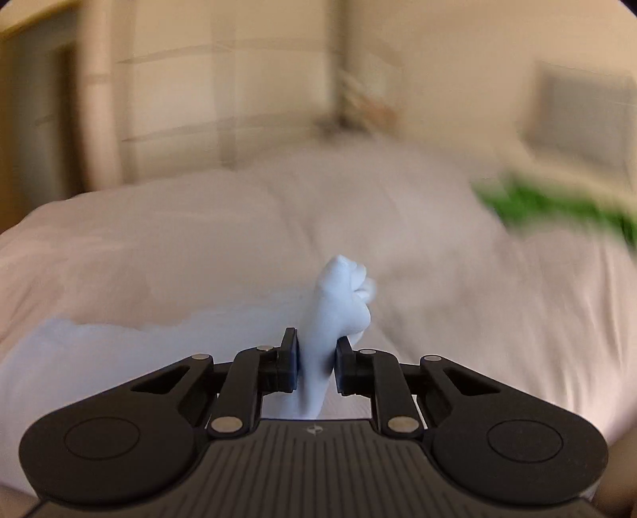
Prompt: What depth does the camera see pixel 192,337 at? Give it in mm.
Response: Its depth is about 310 millimeters.

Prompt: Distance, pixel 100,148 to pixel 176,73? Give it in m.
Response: Just about 0.753 meters.

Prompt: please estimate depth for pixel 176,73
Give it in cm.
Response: 154.4 centimeters, roughly.

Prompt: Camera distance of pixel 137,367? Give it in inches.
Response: 10.1 inches from the camera.

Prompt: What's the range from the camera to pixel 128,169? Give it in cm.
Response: Somewhere near 173.8 centimeters.

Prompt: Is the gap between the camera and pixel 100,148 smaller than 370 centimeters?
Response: Yes.

